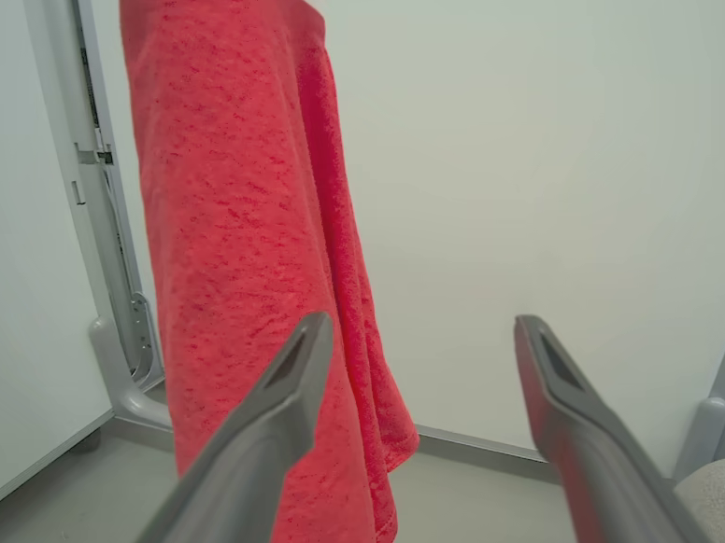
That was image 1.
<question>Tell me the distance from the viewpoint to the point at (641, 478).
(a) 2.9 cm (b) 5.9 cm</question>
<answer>b</answer>
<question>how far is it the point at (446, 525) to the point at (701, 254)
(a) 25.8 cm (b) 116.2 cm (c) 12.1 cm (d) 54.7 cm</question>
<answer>d</answer>
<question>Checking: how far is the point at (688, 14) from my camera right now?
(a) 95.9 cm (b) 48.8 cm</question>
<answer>b</answer>
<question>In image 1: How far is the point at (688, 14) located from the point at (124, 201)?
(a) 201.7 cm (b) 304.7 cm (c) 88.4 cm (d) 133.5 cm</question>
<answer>c</answer>
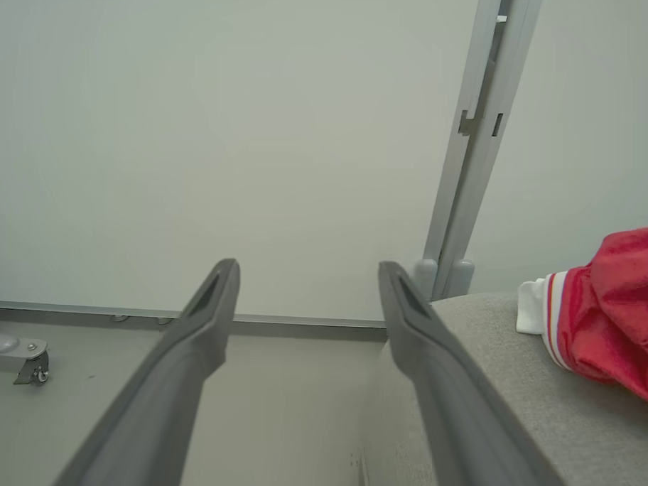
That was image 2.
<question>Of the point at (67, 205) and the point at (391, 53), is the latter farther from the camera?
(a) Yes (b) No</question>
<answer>b</answer>
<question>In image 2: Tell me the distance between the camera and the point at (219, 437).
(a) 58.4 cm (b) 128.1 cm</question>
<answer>a</answer>
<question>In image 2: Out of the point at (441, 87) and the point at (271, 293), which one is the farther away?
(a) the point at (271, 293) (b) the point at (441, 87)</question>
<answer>a</answer>
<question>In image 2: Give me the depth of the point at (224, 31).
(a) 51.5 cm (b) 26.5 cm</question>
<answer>a</answer>
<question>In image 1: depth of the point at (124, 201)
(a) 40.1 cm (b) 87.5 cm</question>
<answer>b</answer>
